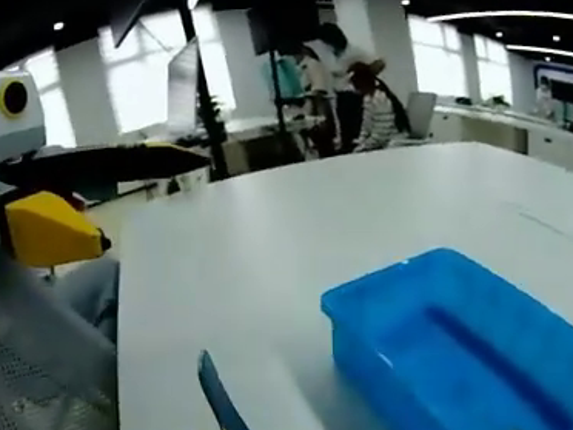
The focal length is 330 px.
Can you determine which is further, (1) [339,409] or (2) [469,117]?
(2) [469,117]

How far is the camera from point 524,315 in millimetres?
163

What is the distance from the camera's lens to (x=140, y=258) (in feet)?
1.310

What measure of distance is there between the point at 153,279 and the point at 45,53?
4.579m

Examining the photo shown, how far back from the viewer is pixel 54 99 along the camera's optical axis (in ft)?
10.643

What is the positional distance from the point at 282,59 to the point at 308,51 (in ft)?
2.623

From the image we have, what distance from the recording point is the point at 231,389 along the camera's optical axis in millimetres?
189

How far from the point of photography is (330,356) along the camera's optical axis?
0.688ft

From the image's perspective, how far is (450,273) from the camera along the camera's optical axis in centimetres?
22.3

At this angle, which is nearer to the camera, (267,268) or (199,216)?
(267,268)

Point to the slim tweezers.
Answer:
[222, 409]

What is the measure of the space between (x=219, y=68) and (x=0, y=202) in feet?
14.786

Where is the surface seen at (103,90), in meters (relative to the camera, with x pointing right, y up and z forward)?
(-2.242, 1.735, 3.503)

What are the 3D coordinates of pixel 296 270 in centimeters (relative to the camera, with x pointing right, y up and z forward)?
(1.0, -5.6, 32.6)

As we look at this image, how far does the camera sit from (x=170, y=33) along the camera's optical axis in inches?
144.50

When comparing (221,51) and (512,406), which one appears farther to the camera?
(221,51)

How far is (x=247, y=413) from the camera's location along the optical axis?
16.9 centimetres

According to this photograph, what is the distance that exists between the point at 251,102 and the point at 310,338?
4459 millimetres
